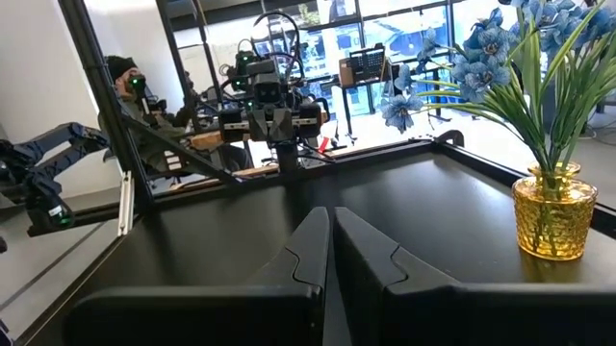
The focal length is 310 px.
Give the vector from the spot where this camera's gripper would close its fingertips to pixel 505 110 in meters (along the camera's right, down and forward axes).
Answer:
(0.175, -0.079, 0.185)

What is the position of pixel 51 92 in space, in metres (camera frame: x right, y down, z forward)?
(-2.444, -0.768, 2.947)

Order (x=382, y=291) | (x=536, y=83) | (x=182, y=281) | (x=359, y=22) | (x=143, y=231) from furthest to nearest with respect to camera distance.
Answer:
(x=359, y=22) > (x=143, y=231) > (x=182, y=281) > (x=536, y=83) > (x=382, y=291)

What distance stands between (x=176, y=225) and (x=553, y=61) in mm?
651

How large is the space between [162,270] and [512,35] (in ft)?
1.743

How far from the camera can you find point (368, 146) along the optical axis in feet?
2.931

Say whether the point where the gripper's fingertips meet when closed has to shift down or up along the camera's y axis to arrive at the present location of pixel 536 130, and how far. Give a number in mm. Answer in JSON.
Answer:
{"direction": "up", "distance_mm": 62}

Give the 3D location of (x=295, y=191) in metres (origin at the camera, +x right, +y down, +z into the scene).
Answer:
(-0.032, 0.040, 0.698)

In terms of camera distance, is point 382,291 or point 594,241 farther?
point 594,241

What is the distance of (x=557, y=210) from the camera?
0.319 meters

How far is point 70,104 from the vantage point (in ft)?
9.916

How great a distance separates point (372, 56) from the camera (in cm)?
364.8

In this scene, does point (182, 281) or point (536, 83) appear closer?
point (536, 83)

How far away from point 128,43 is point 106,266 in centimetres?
354.6

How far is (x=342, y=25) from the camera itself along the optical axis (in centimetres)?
379.6

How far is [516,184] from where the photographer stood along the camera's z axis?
36.4 cm

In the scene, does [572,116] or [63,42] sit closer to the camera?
[572,116]

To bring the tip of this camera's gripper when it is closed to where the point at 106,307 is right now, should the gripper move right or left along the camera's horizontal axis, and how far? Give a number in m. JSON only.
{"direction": "left", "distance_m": 0.032}

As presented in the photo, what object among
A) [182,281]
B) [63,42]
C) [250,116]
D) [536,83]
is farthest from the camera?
[63,42]

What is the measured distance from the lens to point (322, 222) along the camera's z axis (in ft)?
0.298

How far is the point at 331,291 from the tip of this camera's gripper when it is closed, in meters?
0.285

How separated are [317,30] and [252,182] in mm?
3472

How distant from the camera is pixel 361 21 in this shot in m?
3.787

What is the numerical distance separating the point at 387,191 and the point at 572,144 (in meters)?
0.316

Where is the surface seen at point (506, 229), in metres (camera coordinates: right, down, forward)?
(0.263, 0.074, 0.415)

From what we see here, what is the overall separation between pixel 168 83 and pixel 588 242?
3727mm

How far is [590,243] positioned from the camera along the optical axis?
0.358 meters
